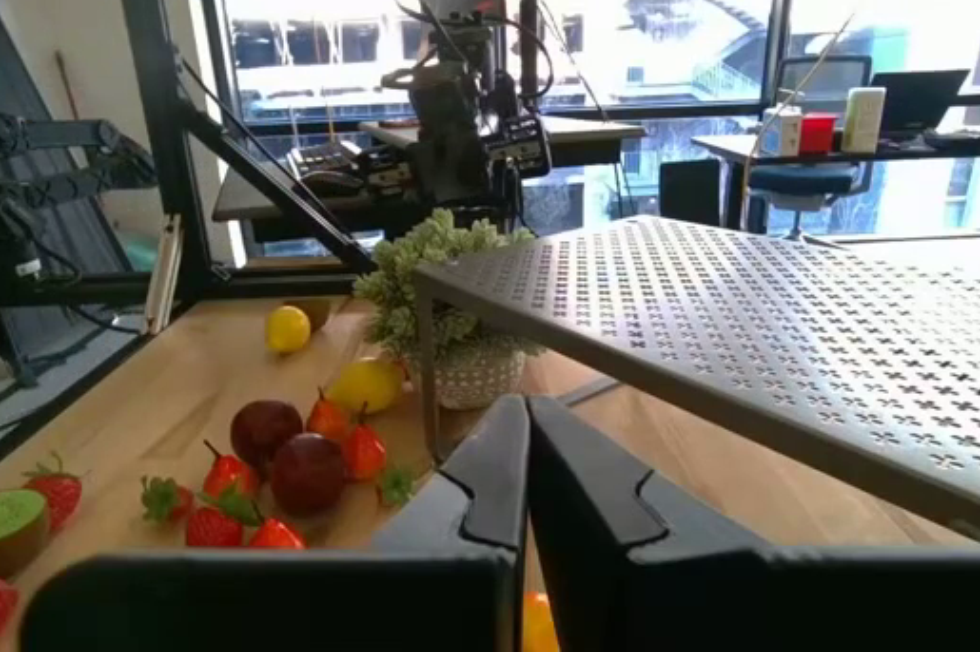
How far in front of the tool tip does the potted plant sit along the tool axis, ignoring sideways offset? (in centimetres)
Answer: 30.6 centimetres
I need to line up with the potted plant. How far sideways? (in centimetres)
Answer: left by 0.6 centimetres
